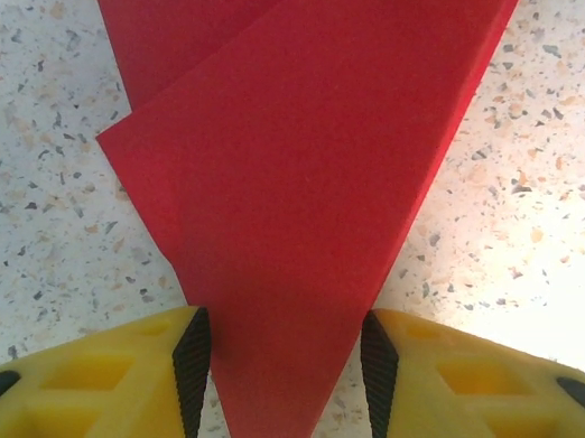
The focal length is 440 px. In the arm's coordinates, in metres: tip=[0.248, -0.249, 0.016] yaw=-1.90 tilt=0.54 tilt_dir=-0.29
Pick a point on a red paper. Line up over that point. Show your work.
Red paper: at (277, 171)
Spot straight below the gripper: (285, 327)
Error right in the picture: about -0.002 m
Error up in the picture: about 0.033 m
Picture right, in the arm's axes = (cos(yaw), sin(yaw)) = (cos(-1.90), sin(-1.90)) = (-0.323, -0.946)
Picture up, in the arm's axes = (-sin(yaw), cos(yaw)) = (0.946, -0.323)
Move = error right * picture right + error up * picture up = -0.002 * (-0.323, -0.946) + 0.033 * (0.946, -0.323) = (0.032, -0.009) m
New position = tip + move = (0.248, -0.249) + (0.032, -0.009) = (0.280, -0.258) m
Length of the move = sqrt(0.032^2 + (-0.009)^2) = 0.033 m
Lined up to begin with (within 0.02 m)? 0.033 >= 0.02, so no
